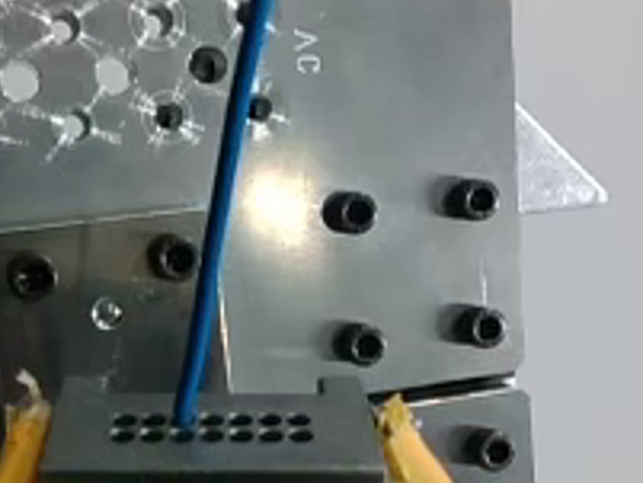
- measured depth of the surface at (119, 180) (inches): 8.0
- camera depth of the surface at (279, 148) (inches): 8.5
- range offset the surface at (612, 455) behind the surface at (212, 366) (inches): 3.3
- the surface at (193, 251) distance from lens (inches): 8.0
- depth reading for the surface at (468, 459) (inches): 9.3
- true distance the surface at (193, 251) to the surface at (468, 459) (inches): 3.4
